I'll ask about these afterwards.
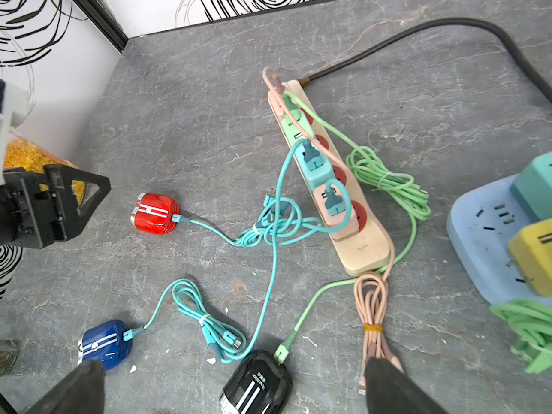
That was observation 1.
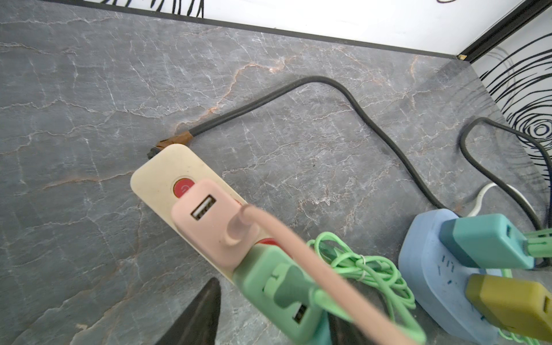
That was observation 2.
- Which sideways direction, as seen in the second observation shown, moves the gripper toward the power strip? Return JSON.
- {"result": "right"}
